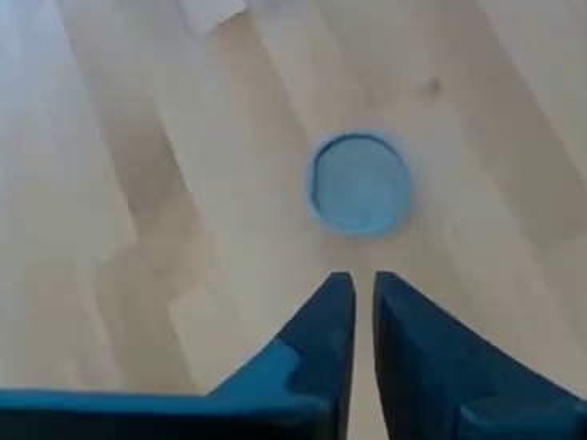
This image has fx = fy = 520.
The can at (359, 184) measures 7 cm across.
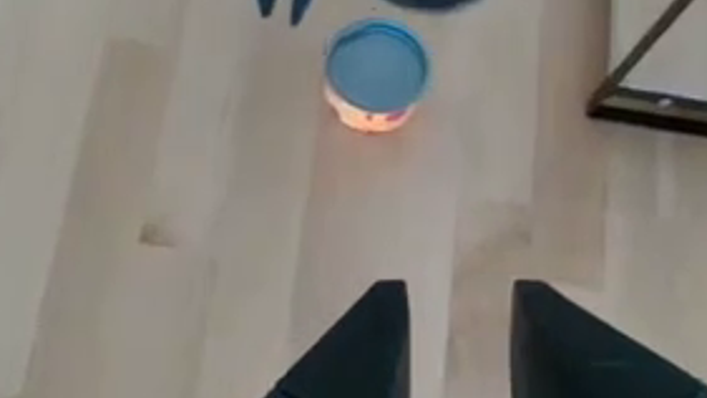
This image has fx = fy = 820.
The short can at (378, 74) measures 6 cm across.
